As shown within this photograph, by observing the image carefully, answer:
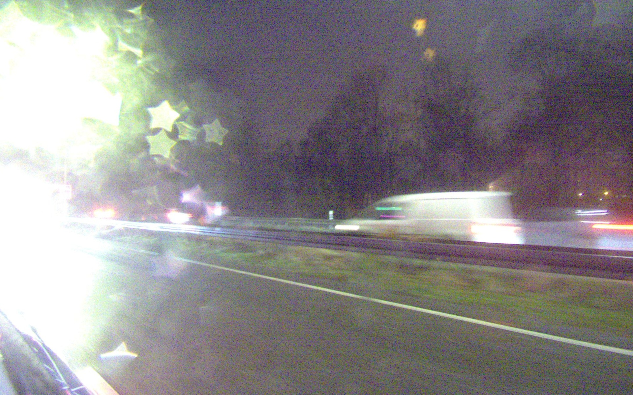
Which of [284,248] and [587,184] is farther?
[587,184]

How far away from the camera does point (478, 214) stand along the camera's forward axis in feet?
26.6

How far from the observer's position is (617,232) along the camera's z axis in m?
9.06

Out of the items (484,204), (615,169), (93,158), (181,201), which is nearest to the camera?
(484,204)

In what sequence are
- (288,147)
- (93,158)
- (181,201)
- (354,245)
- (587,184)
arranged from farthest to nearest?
1. (288,147)
2. (181,201)
3. (93,158)
4. (587,184)
5. (354,245)

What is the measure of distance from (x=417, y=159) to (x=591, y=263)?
2812cm

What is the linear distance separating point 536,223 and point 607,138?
12.4m

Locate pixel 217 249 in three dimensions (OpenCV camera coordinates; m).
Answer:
(-2.85, 1.56, 9.94)

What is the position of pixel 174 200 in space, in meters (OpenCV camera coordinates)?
(-18.46, 0.61, 44.22)

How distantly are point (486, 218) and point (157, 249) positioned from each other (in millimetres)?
9915

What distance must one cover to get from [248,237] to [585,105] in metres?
15.5

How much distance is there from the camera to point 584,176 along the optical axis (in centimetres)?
1505

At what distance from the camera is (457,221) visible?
8.37m

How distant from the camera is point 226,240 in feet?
34.1

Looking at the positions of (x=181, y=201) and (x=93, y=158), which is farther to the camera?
(x=181, y=201)

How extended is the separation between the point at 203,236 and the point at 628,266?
10.1 metres

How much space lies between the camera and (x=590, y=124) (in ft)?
54.0

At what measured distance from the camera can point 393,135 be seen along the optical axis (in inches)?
2070

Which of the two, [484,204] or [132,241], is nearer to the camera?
[484,204]

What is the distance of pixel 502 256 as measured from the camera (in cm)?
513

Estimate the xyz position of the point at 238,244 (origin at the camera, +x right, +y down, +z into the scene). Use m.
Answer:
(-2.20, 1.42, 9.92)

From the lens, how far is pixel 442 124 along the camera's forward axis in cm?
2793

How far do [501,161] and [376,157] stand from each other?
18.5m
